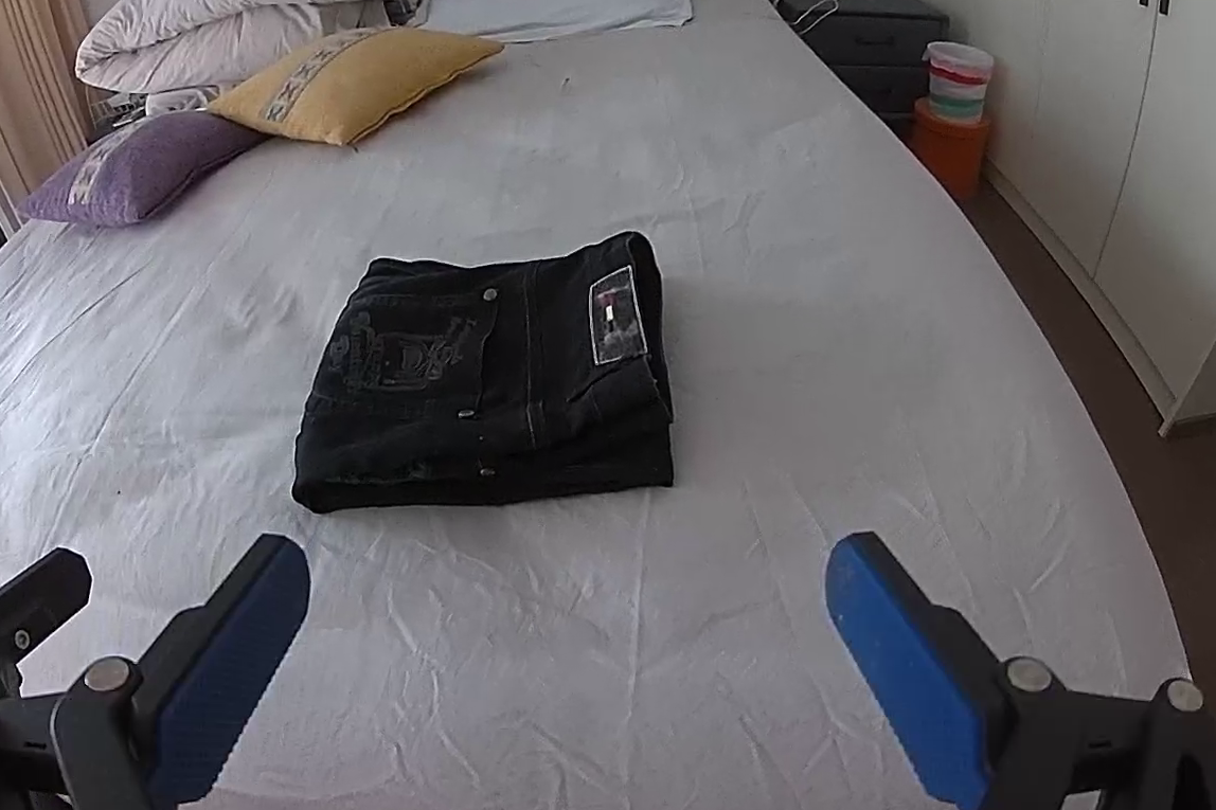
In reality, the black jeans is 22.6 centimeters wide.
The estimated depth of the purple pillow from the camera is 95.0 centimeters.
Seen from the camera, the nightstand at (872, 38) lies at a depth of 172.8 centimeters.
